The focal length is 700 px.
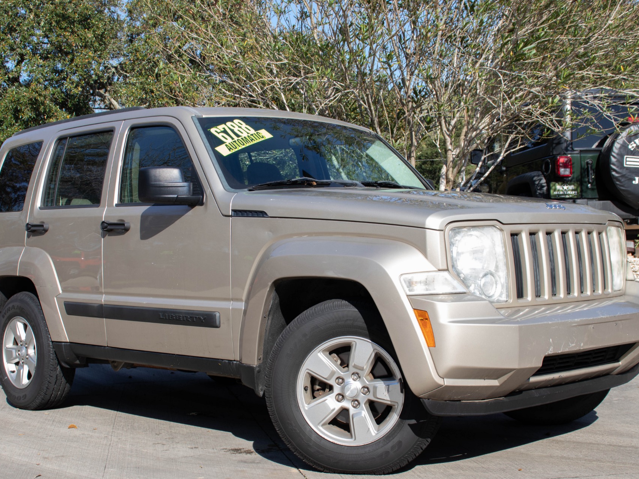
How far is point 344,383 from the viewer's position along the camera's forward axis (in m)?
3.40

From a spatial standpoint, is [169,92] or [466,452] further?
[169,92]

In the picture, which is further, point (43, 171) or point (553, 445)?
point (43, 171)

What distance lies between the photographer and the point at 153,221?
13.7 feet

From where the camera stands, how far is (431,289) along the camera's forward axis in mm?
3083

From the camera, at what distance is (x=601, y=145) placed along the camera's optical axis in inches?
354

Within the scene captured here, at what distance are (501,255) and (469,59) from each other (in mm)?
5503

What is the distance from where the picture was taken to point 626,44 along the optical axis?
8813 millimetres

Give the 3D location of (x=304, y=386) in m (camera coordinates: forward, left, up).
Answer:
(3.48, 0.07, -0.73)

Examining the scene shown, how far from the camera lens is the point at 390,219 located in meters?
3.27

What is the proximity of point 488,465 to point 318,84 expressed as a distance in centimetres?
584

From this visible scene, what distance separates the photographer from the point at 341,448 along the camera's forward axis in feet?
11.1

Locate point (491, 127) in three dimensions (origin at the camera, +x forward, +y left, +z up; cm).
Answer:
(881, -217, 142)

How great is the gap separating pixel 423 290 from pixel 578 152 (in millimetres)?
6657

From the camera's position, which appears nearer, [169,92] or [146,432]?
[146,432]

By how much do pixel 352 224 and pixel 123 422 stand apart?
2.48 metres

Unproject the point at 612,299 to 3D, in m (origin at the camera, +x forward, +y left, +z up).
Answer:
(3.71, -1.56, -0.32)

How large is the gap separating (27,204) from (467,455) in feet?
11.8

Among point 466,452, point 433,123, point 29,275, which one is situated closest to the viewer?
point 466,452

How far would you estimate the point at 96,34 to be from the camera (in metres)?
17.1

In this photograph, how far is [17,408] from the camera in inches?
205

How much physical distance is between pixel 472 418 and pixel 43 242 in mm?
3228

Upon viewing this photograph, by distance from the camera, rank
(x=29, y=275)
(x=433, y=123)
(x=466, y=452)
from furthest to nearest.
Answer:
1. (x=433, y=123)
2. (x=29, y=275)
3. (x=466, y=452)
